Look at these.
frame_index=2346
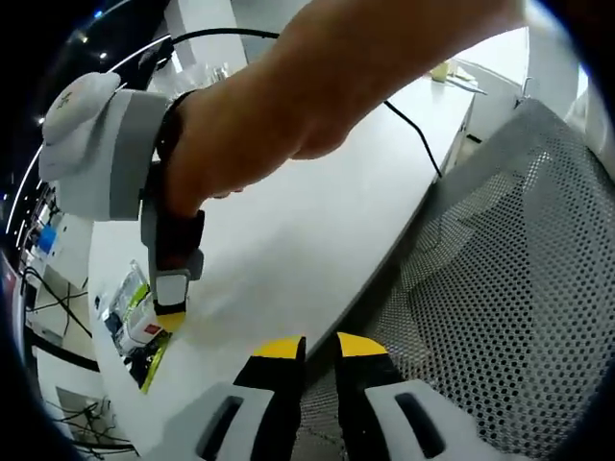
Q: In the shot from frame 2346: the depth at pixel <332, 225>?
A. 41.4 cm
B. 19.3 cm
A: B. 19.3 cm
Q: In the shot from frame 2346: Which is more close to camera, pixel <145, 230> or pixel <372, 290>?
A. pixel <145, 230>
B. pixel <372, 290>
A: A. pixel <145, 230>
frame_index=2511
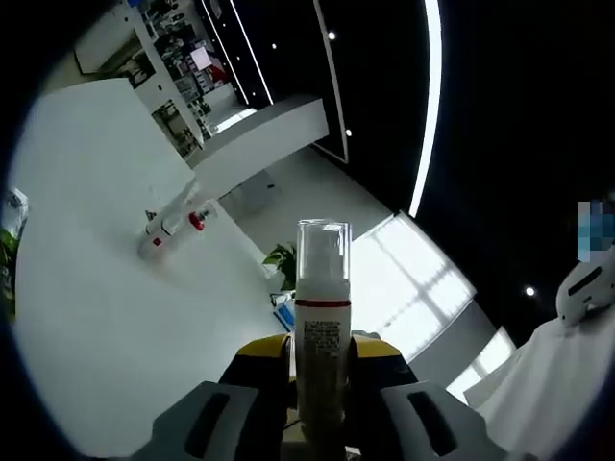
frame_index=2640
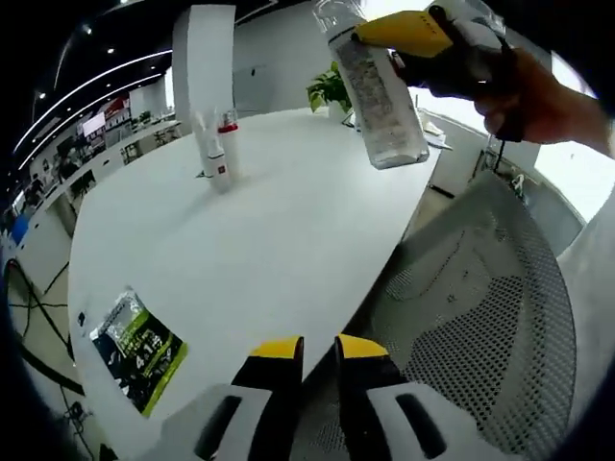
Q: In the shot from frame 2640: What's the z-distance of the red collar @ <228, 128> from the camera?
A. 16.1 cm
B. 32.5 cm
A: B. 32.5 cm
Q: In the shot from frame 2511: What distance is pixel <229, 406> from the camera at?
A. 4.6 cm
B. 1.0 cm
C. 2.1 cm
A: A. 4.6 cm
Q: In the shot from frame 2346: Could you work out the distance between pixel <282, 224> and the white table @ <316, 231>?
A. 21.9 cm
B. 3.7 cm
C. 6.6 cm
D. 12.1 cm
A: B. 3.7 cm
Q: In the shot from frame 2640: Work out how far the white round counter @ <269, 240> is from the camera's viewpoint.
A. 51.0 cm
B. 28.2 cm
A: B. 28.2 cm
